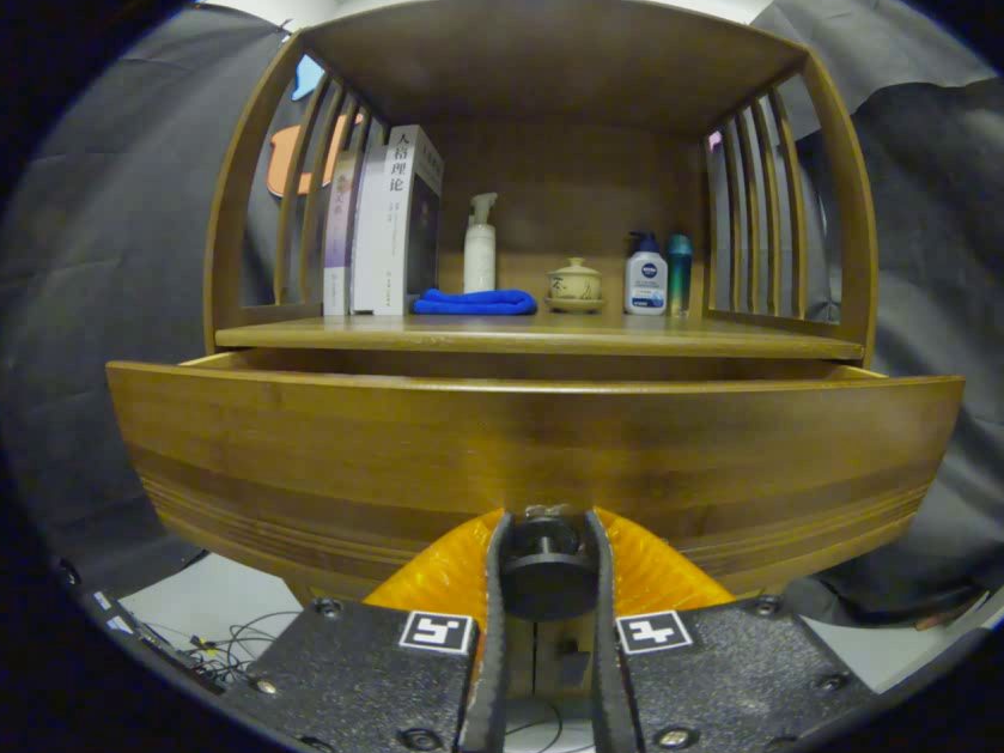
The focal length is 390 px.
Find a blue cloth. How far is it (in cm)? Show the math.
Pixel: (504, 302)
Endpoints: (415, 301), (535, 301)
Size in the image = 535 - 415 = 120 px
Physical size ~ 13.8 cm
Depth = focal length * physical size / size in the image = 390 * 13.8 / 120 = 44.9 cm
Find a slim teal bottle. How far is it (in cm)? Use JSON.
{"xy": [680, 248], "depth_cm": 54.2}
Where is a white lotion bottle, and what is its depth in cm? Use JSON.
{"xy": [478, 232], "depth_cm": 50.3}
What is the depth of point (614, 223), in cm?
55.5
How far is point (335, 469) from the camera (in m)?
0.134
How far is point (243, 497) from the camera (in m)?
0.135
